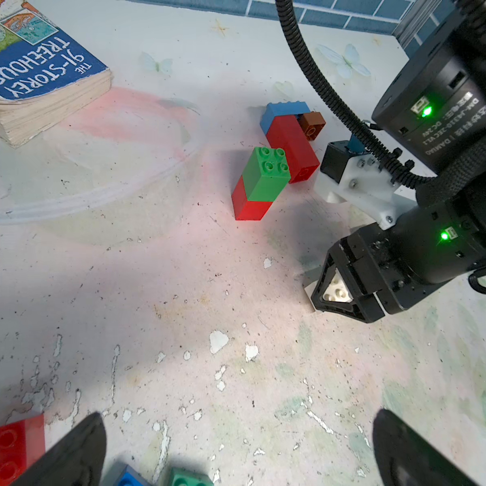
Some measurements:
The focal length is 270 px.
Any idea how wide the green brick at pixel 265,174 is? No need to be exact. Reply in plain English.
Roughly 5cm.
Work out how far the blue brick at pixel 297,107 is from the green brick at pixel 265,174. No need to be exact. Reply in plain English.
Around 18cm, point to point.
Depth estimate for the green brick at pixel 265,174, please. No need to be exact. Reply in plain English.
26cm, roughly.
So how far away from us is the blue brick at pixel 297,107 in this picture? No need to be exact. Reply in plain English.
The camera is 37cm from the blue brick at pixel 297,107.
